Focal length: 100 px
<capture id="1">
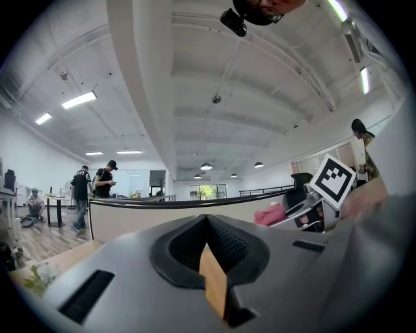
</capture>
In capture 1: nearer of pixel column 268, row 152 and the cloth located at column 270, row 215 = the cloth located at column 270, row 215
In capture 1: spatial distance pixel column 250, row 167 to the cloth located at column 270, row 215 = 21 feet
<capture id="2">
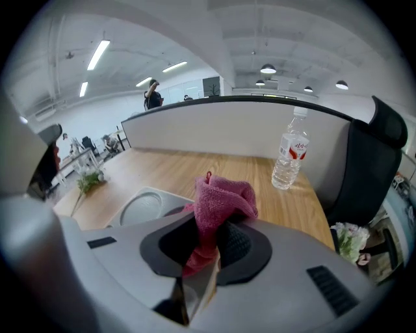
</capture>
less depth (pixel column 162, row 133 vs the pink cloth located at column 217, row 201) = the pink cloth located at column 217, row 201
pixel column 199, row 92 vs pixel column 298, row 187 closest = pixel column 298, row 187
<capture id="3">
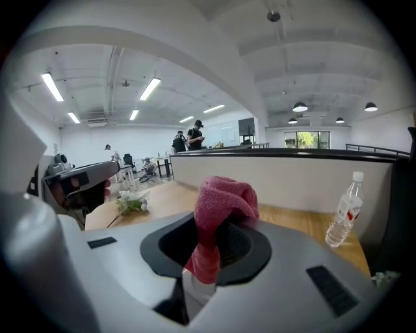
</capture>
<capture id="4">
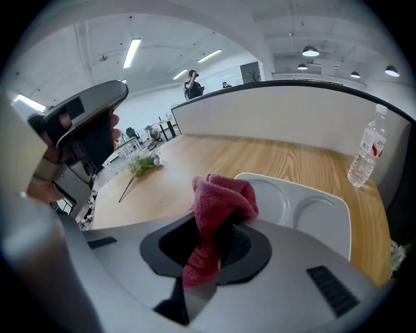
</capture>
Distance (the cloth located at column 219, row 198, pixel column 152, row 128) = 17 feet
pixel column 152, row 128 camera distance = 13 feet
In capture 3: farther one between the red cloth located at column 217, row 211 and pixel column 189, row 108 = pixel column 189, row 108
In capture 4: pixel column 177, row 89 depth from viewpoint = 16 feet
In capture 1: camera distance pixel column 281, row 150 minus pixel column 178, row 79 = 9 feet
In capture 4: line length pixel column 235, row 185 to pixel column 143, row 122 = 20 feet
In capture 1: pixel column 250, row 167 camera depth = 20 feet
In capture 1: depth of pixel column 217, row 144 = 16 feet
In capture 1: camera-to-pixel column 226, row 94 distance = 8 feet
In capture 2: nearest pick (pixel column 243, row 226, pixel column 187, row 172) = pixel column 243, row 226
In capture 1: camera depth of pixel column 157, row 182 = 14 feet
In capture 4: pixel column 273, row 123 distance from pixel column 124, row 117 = 20 feet
